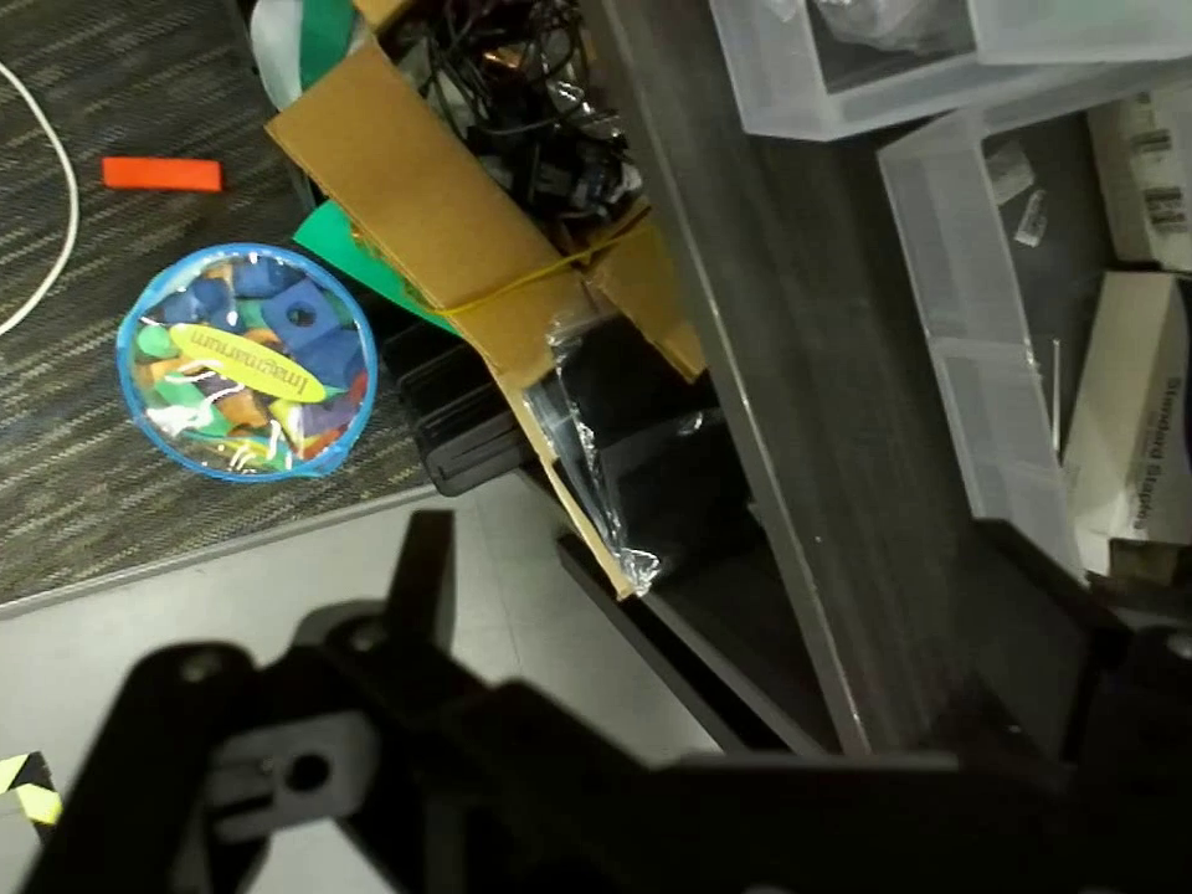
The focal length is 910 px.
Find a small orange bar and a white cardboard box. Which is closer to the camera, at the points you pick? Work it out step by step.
Small orange bar: pixel (163, 174), depth ≈ 134.5 cm
White cardboard box: pixel (1133, 422), depth ≈ 36.7 cm
Depths: 36.7 < 134.5
Closer: white cardboard box
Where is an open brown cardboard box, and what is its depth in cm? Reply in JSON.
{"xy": [431, 199], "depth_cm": 57.2}
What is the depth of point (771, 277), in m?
0.362
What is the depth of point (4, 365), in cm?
138.6
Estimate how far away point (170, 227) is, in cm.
138.2
